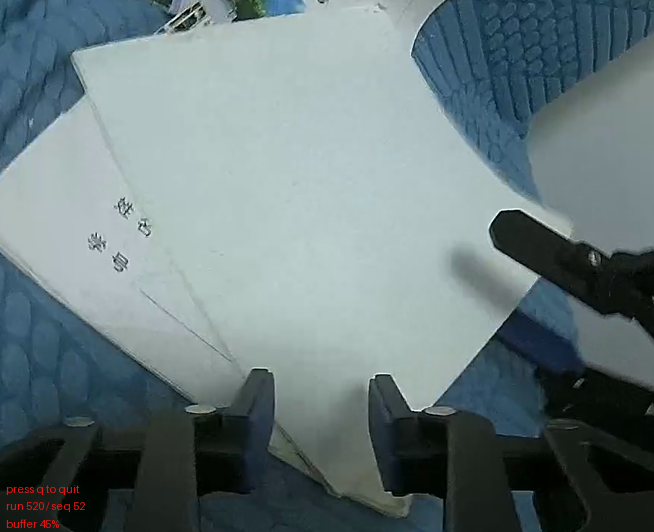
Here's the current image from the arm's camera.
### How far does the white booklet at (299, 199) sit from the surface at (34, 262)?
4.2 inches

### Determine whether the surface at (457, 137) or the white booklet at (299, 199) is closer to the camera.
the white booklet at (299, 199)

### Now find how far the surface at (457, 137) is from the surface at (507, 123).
3.6 inches

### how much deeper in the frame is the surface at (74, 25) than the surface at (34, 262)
1.2 inches

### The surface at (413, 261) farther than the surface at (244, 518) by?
3.5 inches

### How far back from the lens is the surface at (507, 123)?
14.9 inches

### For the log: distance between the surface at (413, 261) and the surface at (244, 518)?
5.3 inches

